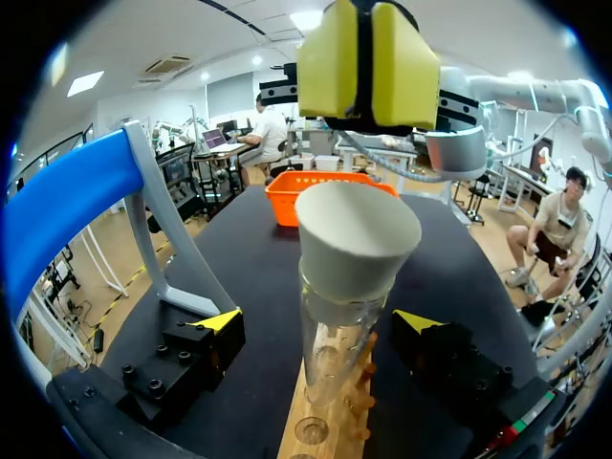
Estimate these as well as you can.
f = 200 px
The distance from the camera to the spot at (269, 114) is 6.5 feet.
Ranking the spot at (250, 126) and the spot at (314, 405) by depth, the farther comes out as the spot at (250, 126).
Between the spot at (371, 401) and the spot at (274, 173), the one closer to the camera is the spot at (371, 401).
The camera is separated from the spot at (215, 195) by 6.2 feet.
The spot at (250, 126) and the spot at (274, 173) sit about 13.3 feet from each other.
In the real scene, the spot at (269, 114) and the spot at (215, 195) are separated by 3.6 feet, point to point.
Taking depth into account, the spot at (211, 107) and the spot at (371, 401) are 21.7 feet apart.
